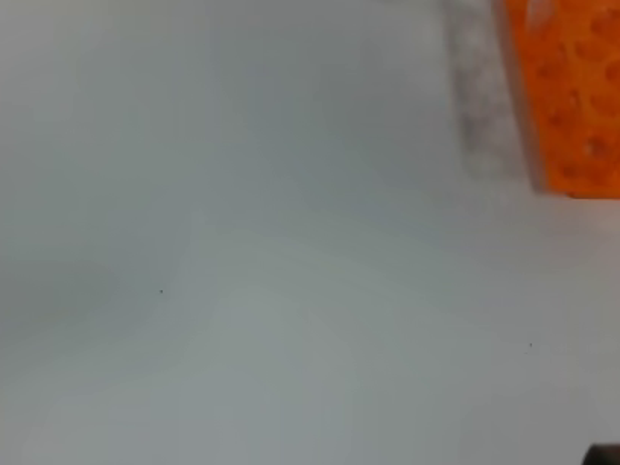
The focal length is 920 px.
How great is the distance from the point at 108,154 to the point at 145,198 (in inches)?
1.28

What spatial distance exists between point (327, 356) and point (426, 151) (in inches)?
5.44

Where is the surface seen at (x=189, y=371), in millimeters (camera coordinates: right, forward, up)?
(-50, 377, -58)

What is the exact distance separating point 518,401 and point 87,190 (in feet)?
0.71

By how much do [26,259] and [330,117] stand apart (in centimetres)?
17.4

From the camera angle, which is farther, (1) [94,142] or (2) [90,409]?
(1) [94,142]

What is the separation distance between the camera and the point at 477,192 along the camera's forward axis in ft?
1.53

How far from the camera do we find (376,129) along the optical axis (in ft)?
1.58

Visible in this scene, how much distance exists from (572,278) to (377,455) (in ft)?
0.45

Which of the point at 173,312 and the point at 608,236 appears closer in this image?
the point at 173,312

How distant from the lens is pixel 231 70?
1.624 ft

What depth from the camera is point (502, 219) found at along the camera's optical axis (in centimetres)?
45.8

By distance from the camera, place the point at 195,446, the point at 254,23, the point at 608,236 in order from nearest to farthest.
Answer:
the point at 195,446
the point at 608,236
the point at 254,23

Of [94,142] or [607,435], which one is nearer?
[607,435]

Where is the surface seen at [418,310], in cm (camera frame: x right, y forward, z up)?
(4.9, 41.5, -3.5)

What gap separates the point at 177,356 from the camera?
1.248 ft

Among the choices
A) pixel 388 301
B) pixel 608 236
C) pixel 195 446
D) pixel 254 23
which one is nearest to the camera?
pixel 195 446

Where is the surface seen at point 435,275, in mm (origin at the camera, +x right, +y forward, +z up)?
(58, 429, -20)

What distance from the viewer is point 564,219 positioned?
0.46 metres

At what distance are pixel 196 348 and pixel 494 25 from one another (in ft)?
0.93

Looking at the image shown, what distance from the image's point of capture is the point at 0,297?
1.263 feet

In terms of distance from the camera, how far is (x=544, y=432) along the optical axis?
0.39 m

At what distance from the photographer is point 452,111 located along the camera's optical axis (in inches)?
19.69
